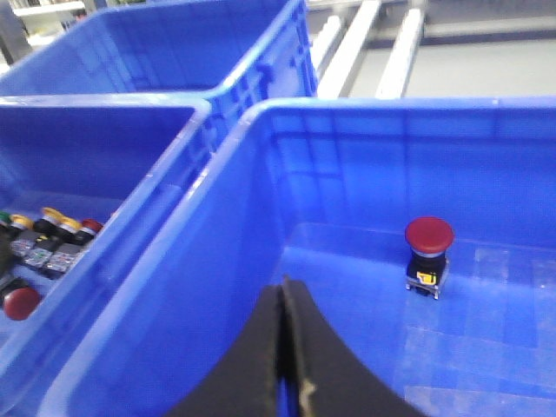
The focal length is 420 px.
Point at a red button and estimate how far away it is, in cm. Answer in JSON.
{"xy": [429, 234], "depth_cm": 34.3}
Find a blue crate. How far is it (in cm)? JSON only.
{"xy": [115, 160], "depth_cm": 52.0}
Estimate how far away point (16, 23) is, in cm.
111.5
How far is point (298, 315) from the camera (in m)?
0.093
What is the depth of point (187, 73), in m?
0.779
